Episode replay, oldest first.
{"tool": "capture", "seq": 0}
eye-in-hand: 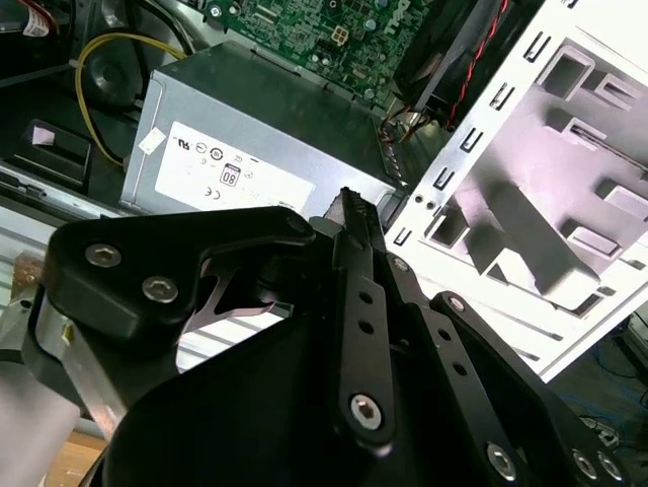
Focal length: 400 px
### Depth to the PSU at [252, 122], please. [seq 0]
19.8 centimeters

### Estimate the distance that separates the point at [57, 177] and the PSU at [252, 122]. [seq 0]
11.3 centimeters

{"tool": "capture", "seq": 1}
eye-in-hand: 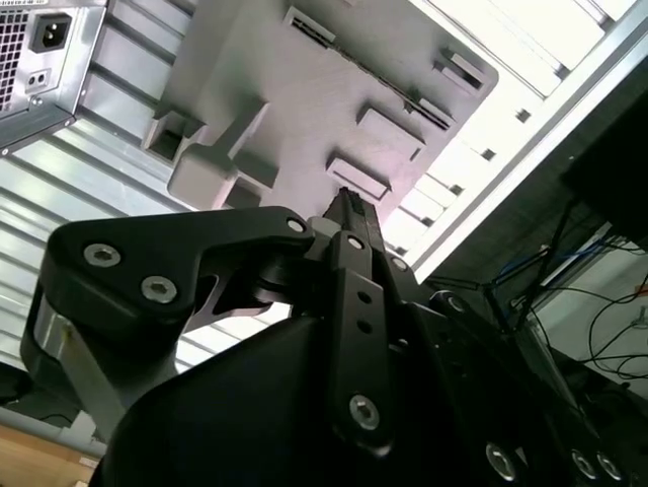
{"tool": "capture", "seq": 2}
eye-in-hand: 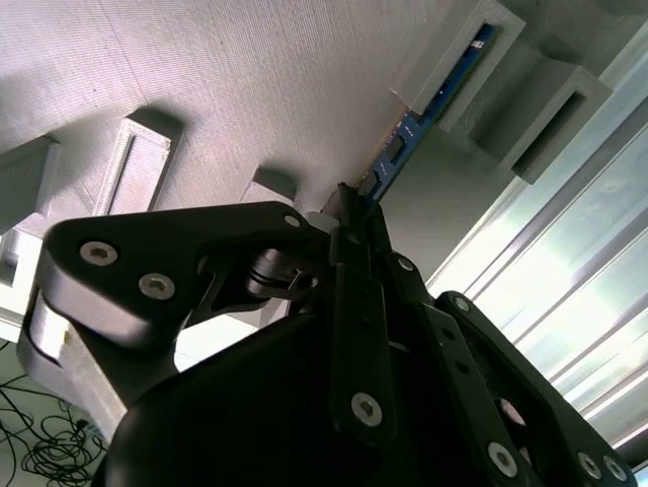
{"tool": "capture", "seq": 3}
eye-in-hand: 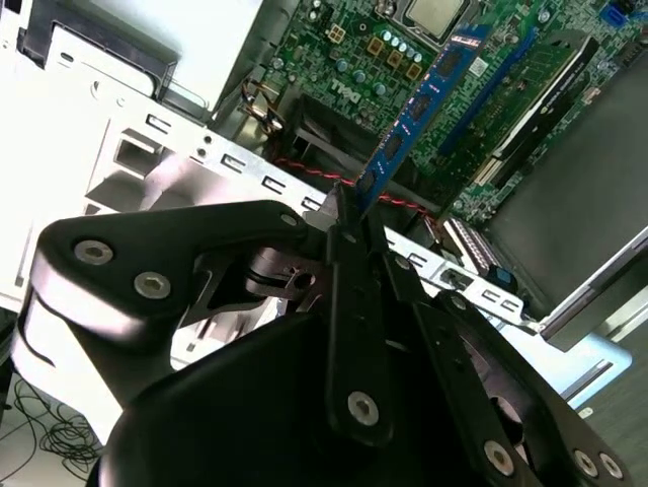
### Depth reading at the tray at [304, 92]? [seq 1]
31.4 centimeters

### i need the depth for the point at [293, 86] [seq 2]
13.8 centimeters

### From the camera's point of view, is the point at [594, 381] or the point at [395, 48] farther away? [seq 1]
the point at [594, 381]

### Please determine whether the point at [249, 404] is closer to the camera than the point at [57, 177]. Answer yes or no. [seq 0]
yes

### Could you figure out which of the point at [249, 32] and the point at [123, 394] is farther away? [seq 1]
the point at [249, 32]

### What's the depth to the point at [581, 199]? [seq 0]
37.4 centimeters

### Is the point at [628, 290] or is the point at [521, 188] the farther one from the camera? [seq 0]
the point at [628, 290]

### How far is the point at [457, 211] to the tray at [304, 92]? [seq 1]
17.5 centimeters

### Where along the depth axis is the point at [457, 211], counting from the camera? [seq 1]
37.1 centimeters

